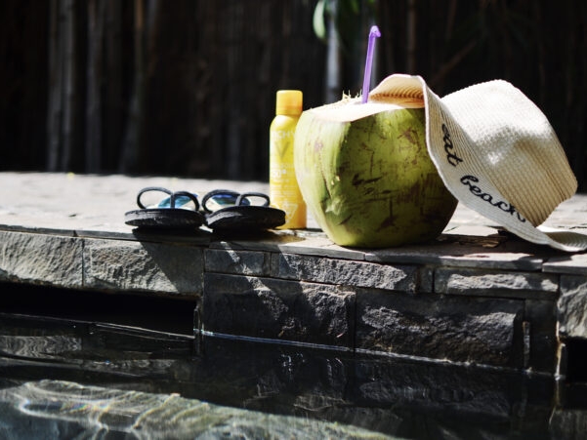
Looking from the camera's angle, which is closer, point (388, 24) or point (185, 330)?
point (185, 330)

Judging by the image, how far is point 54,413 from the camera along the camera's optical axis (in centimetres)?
189

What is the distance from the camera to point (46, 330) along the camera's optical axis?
273cm

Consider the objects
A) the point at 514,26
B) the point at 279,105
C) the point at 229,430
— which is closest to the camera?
the point at 229,430

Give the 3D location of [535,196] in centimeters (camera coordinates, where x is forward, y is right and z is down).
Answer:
(232, 73, -7)

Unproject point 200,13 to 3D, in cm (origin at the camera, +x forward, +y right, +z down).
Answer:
(632, -76, -170)

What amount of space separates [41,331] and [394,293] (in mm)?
1274

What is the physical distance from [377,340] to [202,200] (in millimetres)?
799

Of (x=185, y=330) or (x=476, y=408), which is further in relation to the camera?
(x=185, y=330)

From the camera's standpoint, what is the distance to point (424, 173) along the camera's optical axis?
227cm

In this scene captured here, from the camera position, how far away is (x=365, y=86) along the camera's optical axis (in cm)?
234

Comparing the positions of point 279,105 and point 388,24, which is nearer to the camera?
point 279,105

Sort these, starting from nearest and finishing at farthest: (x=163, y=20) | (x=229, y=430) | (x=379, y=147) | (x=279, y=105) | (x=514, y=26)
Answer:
1. (x=229, y=430)
2. (x=379, y=147)
3. (x=279, y=105)
4. (x=514, y=26)
5. (x=163, y=20)

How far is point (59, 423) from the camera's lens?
1.82m

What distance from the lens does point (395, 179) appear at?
7.38ft

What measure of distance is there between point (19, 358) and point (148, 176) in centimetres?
360

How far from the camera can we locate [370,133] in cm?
222

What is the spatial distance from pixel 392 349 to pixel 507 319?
0.36 metres

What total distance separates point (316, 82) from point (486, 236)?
3.37 m

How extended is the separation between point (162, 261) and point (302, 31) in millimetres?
3611

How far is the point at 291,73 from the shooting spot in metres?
5.86

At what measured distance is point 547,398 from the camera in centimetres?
201

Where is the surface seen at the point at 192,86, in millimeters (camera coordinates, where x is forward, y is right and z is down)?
(6490, -848, -1128)
